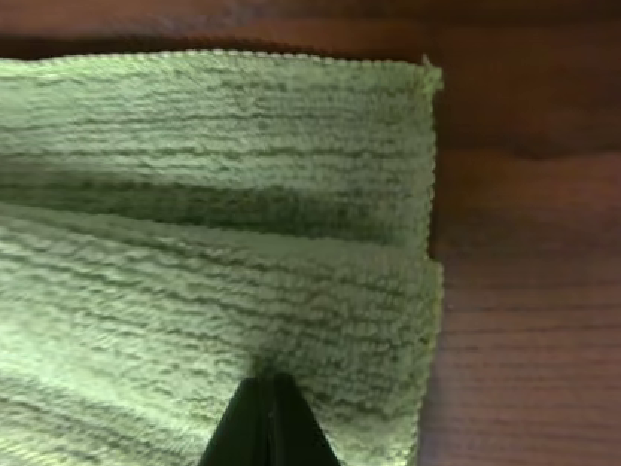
Measure the straight-line distance from the point at [620, 104] to the cloth at [87, 238]. Reply in plain English.
Measured in 3D, the distance from the point at [620, 104] to the cloth at [87, 238] is 112 millimetres.

Depth to the cloth at [87, 238], please. Reply in plain English.
In camera coordinates, the cloth at [87, 238] has a depth of 99 millimetres.

Find the distance between the point at [246, 447] and the camera. Reply in plain English.
Along the camera's viewing axis, the point at [246, 447] is 65 millimetres out.

Report the depth value at the point at [355, 91]. Reply in plain English.
The camera sees the point at [355, 91] at a depth of 103 millimetres.

Give me the range from the camera to the point at [215, 40]. Reply in plain English.
The z-distance from the camera to the point at [215, 40] is 106 millimetres.

How far does the camera sit from the point at [620, 104]? Reply in plain English.
Looking through the camera, the point at [620, 104] is about 102 millimetres away.

The point at [183, 343] — depth? Reply in plain English.
Measured from the camera, the point at [183, 343] is 99 millimetres away.

